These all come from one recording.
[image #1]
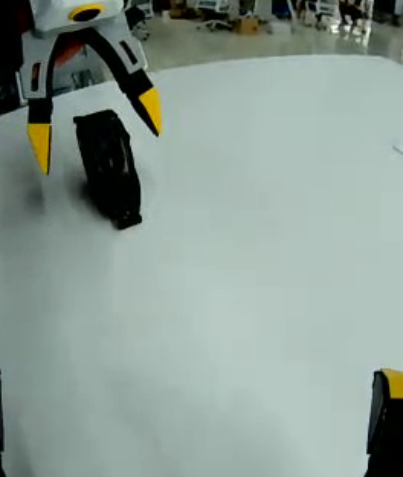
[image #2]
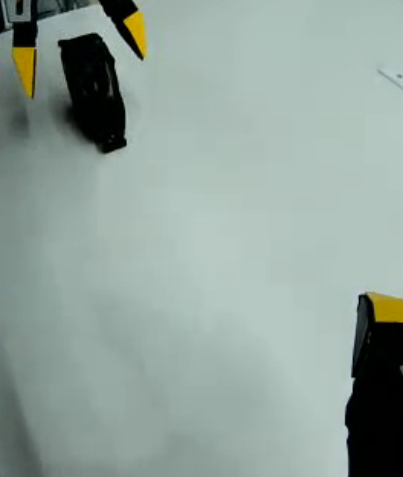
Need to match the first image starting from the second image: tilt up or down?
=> Up.
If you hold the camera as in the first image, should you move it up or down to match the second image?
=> Down.
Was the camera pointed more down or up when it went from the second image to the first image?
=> Up.
